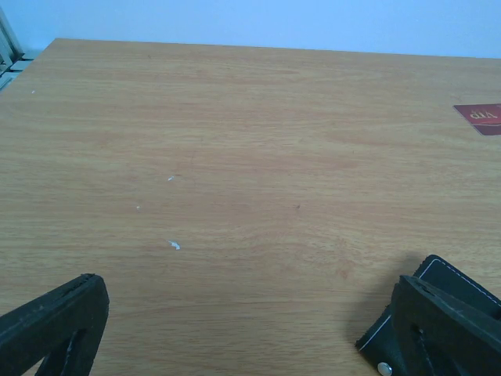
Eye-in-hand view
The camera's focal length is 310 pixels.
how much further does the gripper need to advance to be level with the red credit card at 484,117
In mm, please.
I'd say 259 millimeters.
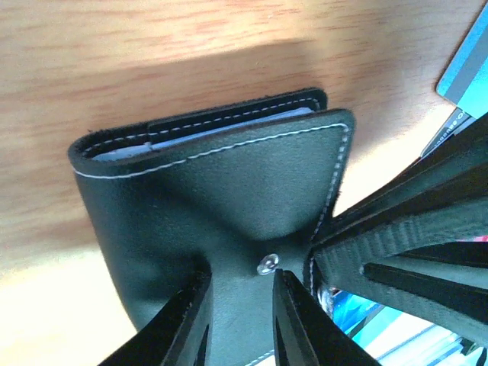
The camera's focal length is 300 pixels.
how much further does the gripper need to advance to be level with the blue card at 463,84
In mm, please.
I'd say 63 millimeters.
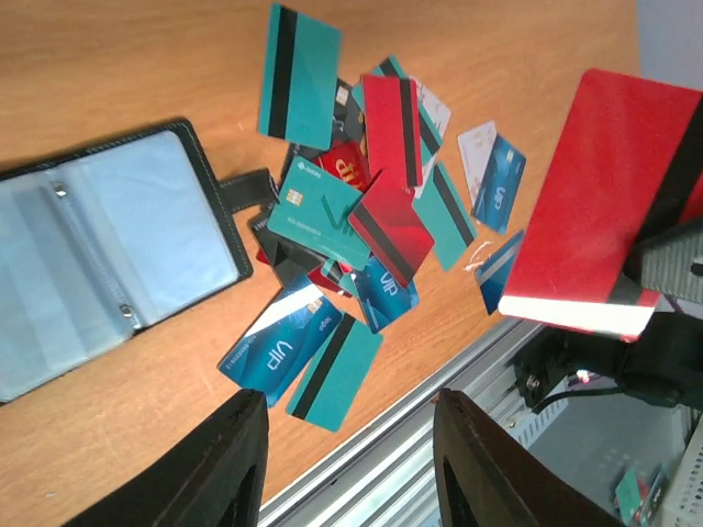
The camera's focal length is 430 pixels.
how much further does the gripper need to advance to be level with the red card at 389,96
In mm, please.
I'd say 281 millimeters.
